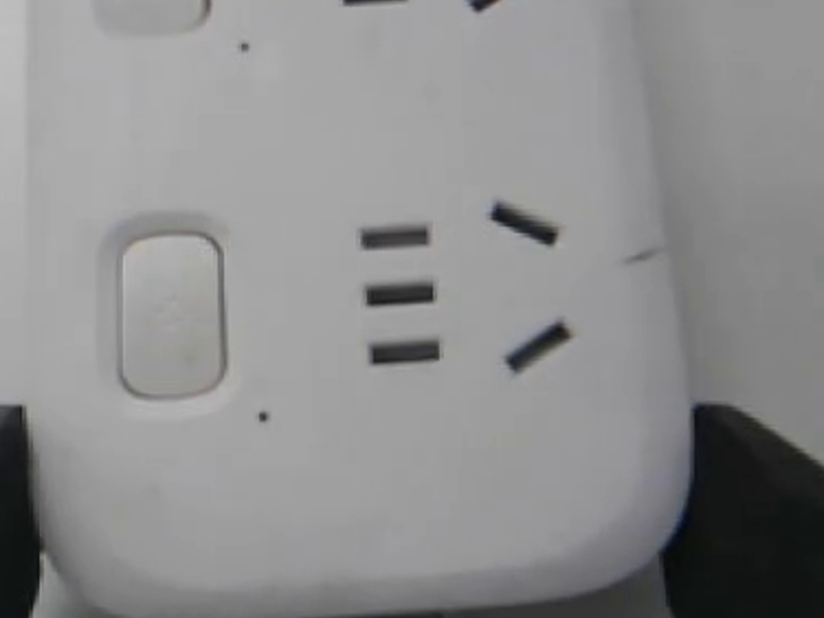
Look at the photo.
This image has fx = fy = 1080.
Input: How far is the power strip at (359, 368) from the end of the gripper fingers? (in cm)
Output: 2.1
